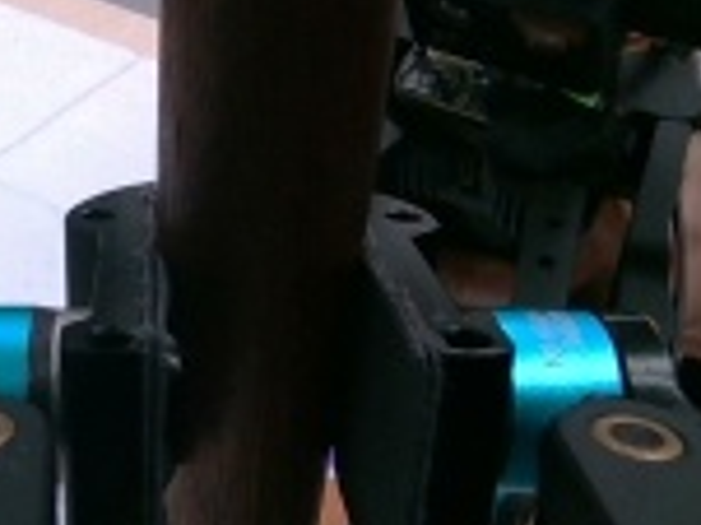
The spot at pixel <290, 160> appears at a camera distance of 83 mm.
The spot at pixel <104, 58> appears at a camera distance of 645 mm.
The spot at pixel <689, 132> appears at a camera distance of 233 mm.
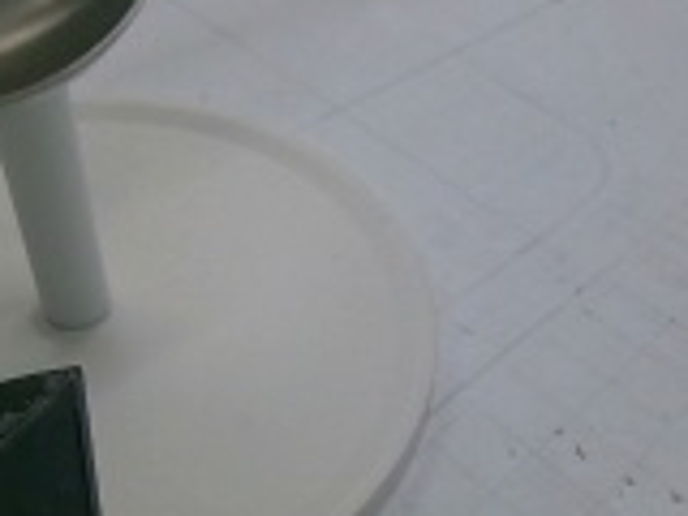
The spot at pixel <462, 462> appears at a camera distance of 262 mm.
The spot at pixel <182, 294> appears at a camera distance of 288 mm.
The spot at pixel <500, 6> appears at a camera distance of 450 mm.
